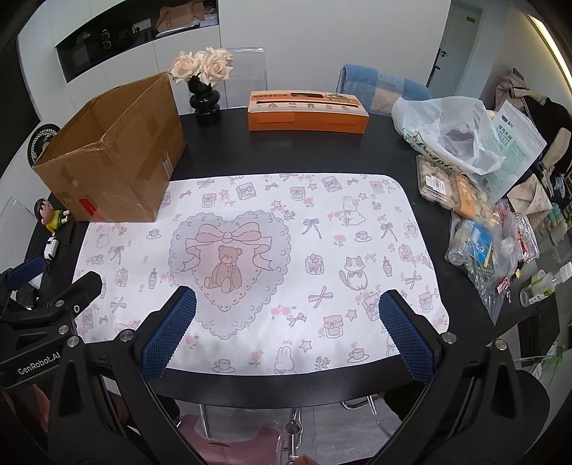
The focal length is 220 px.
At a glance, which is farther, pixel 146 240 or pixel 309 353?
pixel 146 240

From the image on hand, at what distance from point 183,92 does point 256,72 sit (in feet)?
1.847

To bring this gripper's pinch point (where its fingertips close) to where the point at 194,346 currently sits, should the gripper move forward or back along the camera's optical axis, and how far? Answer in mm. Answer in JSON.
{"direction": "forward", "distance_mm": 129}

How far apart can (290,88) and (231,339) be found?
1450 mm

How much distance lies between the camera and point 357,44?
0.956 metres

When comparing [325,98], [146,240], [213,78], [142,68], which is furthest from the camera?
[142,68]

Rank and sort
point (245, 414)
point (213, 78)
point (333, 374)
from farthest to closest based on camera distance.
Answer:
point (245, 414) > point (213, 78) > point (333, 374)

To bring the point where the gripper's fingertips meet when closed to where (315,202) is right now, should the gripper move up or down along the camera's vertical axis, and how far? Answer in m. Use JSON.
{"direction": "up", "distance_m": 0.087}

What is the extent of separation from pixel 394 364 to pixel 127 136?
0.609 meters

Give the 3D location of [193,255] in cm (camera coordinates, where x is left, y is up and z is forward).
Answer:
(16.8, -5.1, 37.0)

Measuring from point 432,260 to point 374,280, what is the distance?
0.156 metres

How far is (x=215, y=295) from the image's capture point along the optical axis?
0.334 meters

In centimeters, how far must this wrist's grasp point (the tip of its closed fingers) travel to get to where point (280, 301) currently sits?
22.7

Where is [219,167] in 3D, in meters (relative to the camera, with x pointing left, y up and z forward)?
(0.160, 0.142, 0.493)

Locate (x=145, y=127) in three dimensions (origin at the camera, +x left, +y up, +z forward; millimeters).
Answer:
(281, 197, 340)

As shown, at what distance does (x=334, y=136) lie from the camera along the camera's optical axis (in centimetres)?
58.5

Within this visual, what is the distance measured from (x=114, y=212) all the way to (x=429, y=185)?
2.408 feet

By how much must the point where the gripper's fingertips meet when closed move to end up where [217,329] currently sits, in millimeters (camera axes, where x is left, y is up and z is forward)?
(103, -114, 157)

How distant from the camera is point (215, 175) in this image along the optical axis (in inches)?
18.78

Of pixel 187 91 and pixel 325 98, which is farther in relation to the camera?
pixel 187 91

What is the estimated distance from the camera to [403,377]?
10.65 inches

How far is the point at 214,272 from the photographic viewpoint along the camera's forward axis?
0.356 metres

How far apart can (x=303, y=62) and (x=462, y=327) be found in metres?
1.480

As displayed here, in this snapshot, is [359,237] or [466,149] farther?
[466,149]

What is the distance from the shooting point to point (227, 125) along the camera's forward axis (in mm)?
590

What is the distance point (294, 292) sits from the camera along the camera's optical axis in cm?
34.9

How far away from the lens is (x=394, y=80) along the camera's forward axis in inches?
26.90
